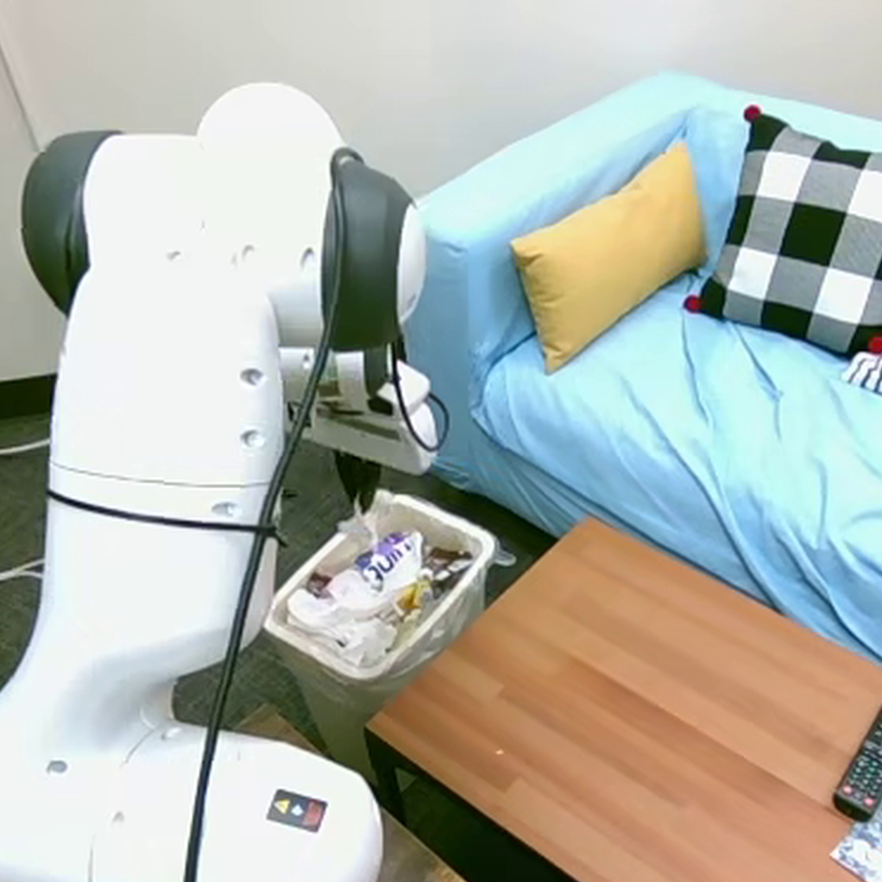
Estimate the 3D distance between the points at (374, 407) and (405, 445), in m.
0.059
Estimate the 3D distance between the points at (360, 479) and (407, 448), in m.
0.108
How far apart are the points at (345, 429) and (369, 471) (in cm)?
6.3
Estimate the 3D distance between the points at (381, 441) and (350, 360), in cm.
18.4
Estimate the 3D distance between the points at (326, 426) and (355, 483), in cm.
8.5
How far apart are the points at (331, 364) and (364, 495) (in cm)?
27.8
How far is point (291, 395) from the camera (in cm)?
91.4
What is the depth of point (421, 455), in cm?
105.9
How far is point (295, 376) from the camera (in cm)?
89.8
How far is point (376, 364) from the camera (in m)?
0.906
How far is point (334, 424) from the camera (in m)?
1.088
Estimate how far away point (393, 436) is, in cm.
106.1
